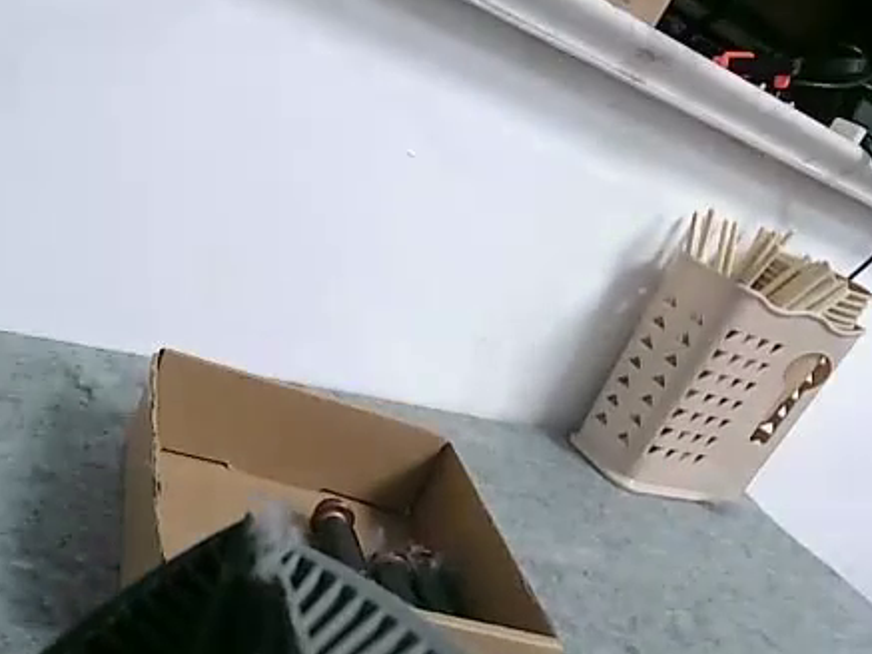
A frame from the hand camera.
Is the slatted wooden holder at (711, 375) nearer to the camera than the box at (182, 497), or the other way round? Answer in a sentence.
From the camera's viewpoint, the closer of the box at (182, 497) and the slatted wooden holder at (711, 375) is the box.
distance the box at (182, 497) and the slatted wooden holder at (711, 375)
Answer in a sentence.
Between the box at (182, 497) and the slatted wooden holder at (711, 375), the distance is 386 mm.
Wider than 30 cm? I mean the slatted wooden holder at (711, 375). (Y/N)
N
